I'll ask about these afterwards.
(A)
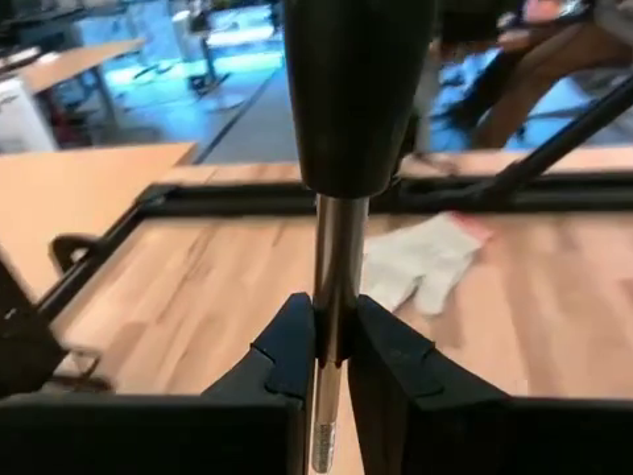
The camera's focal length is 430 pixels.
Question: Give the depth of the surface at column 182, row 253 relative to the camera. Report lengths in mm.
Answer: Around 560 millimetres

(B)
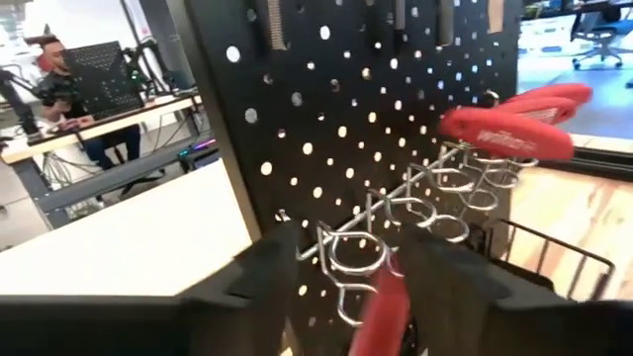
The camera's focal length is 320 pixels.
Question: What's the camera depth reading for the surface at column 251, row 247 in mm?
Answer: Around 81 millimetres

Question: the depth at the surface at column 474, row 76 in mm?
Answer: Around 257 millimetres

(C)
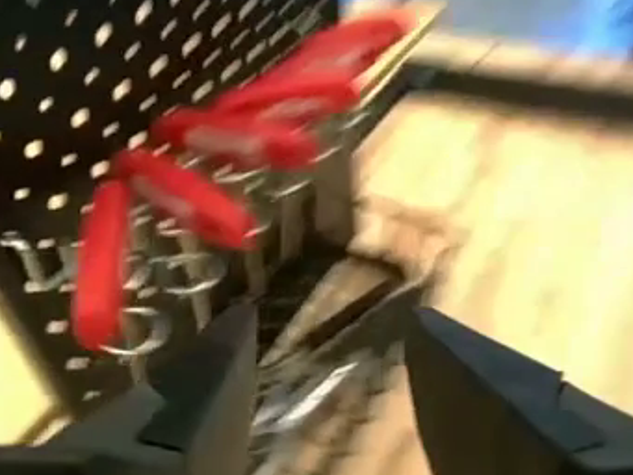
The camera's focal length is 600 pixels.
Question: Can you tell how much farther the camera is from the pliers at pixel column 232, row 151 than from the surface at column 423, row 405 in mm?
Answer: Around 181 millimetres

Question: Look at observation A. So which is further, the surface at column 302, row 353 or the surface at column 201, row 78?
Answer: The surface at column 201, row 78

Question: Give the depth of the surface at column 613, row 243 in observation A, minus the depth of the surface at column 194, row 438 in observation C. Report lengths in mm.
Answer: 416 millimetres

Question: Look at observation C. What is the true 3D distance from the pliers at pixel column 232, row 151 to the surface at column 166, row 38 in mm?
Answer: Around 59 millimetres

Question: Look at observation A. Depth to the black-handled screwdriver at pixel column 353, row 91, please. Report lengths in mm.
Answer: Around 67 millimetres

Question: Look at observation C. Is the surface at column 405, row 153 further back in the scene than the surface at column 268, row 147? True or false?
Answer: True

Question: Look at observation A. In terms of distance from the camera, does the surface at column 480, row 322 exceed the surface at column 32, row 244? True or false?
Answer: False

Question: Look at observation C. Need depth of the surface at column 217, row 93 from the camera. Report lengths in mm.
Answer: Around 308 millimetres

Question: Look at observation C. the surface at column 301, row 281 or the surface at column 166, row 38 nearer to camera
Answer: The surface at column 166, row 38

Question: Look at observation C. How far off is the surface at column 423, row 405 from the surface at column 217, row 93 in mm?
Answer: Around 244 millimetres

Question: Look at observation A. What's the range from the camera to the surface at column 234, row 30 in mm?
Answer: Around 4243 millimetres

